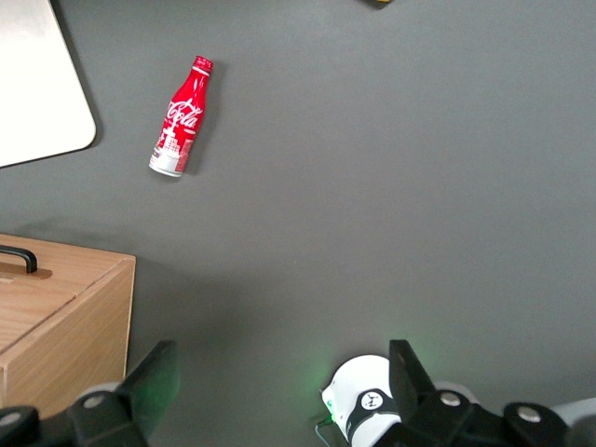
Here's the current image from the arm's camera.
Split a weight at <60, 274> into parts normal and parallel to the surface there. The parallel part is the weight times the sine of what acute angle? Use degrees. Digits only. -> 89
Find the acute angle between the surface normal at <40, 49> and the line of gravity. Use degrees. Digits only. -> 0
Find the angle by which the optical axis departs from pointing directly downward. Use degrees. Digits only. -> 15
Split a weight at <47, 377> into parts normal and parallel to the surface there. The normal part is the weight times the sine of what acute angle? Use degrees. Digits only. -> 3
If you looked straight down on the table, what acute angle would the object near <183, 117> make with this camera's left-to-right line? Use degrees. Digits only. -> 66
